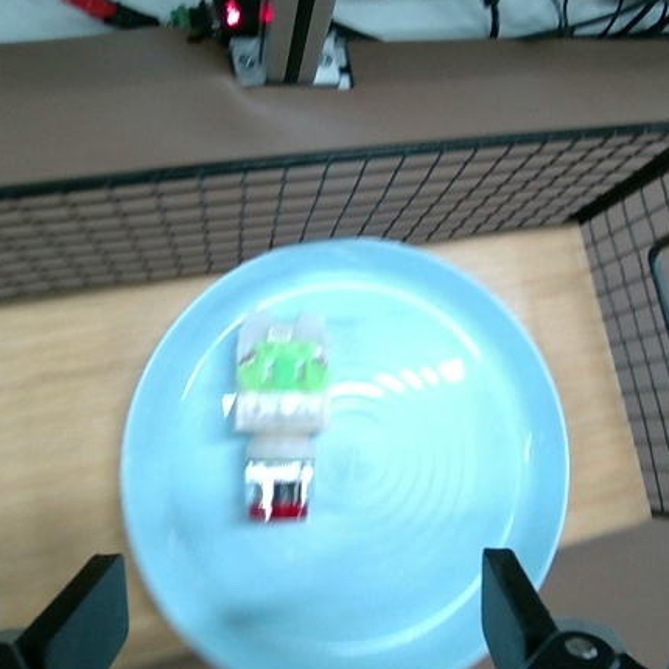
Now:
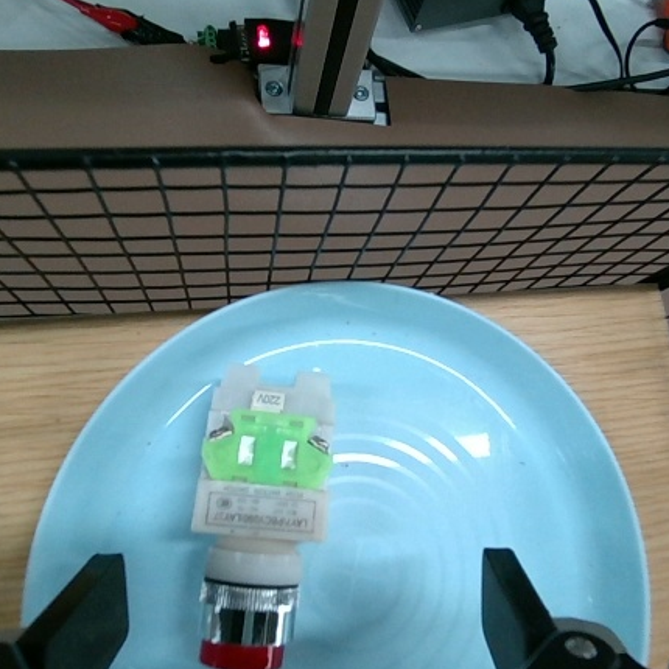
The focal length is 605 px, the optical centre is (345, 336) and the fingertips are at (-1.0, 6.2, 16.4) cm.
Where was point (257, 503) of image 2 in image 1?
[280, 407]
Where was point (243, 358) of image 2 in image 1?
[256, 304]
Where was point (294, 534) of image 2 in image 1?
[309, 425]
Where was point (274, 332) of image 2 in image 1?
[277, 283]
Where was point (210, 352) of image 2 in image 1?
[231, 302]
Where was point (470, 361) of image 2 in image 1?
[430, 294]
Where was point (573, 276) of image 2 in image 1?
[507, 220]
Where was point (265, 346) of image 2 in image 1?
[271, 293]
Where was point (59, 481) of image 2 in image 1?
[134, 407]
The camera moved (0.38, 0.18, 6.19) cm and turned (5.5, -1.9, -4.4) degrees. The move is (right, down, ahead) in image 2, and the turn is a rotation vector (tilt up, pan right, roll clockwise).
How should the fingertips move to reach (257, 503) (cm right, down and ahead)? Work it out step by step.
In image 1: (280, 407)
Lens distortion: small
Without the rotation = (280, 407) rotated by (-5.5, 1.9, 4.4) degrees = (292, 462)
Parallax in y = 462 - 503 = -41 px
Pixels from centre = 462 - 336 = 126 px
Depth = (focal length · move down - pixels from centre · move ahead) / parallax = (605 · 0.18 - 126 · 6.19) / (-41) = (108.9 - 779.94) / (-41) = -671.04 / (-41) = 16.4 cm
Right of the camera = (x - centre x) · depth / focal length = (257 - 345) · 16.4 / 605 = -2.4 cm
Down from the camera = (y - centre y) · depth / focal length = (503 - 336) · 16.4 / 605 = 4.5 cm
From the fingertips = (right, down, depth) - fingertips = (-2.4, 4.5, 16.4) - (-1.0, 6.2, 16.4) = (-1.4, -1.7, 0.0) cm
If I closed now, would that point be between the fingertips? maybe
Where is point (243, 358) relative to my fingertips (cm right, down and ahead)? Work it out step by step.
In image 1: (256, 304)
Lens distortion: small
Without the rotation = (256, 304) rotated by (-5.5, 1.9, 4.4) degrees = (277, 356)
Parallax in x = 277 - 243 = 34 px
Pixels from centre = 277 - 345 = -68 px
Depth = (focal length · move right - pixels from centre · move ahead) / parallax = (605 · 0.38 - (-68) · 6.19) / 34 = (229.9 - (-420.92)) / 34 = 650.82 / 34 = 19.1 cm
Right of the camera = (x - centre x) · depth / focal length = (243 - 345) · 19.1 / 605 = -3.2 cm
Down from the camera = (y - centre y) · depth / focal length = (358 - 336) · 19.1 / 605 = 0.7 cm
From the fingertips = (right, down, depth) - fingertips = (-3.2, 0.7, 19.1) - (-1.0, 6.2, 16.4) = (-2.2, -5.5, 2.7) cm
If I closed now, would that point be between the fingertips? no
